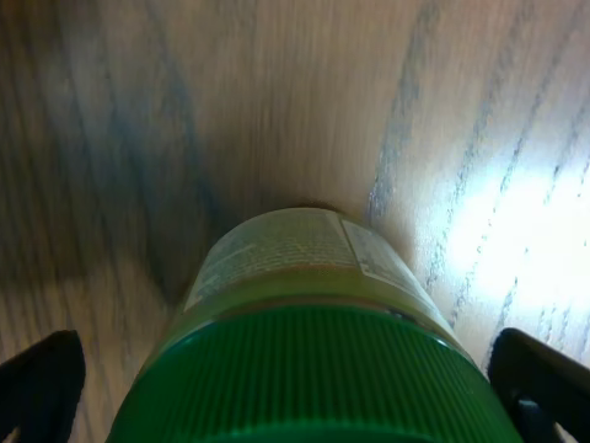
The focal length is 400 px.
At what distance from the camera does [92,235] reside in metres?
0.12

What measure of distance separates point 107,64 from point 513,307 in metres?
0.14

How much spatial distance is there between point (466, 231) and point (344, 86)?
2.24 inches

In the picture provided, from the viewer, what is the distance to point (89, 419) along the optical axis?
0.14 meters

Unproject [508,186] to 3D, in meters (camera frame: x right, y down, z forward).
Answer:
(0.063, -0.010, 0.118)

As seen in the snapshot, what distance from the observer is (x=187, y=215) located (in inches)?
4.69

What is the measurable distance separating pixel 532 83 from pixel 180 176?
0.338ft

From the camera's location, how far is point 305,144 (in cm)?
11.4

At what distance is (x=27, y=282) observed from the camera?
0.12 m

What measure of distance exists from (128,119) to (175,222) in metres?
0.03

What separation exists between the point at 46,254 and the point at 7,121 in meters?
0.04

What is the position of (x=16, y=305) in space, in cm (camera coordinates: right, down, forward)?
(-9.0, 2.7, 12.7)

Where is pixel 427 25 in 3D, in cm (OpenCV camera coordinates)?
(3.5, -5.3, 10.6)

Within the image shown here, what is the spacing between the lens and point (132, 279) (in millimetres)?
125

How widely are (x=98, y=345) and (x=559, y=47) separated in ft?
0.54

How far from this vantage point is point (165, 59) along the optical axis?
108mm

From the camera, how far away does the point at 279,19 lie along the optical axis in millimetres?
105

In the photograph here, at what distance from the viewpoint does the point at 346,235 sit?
10.3 cm
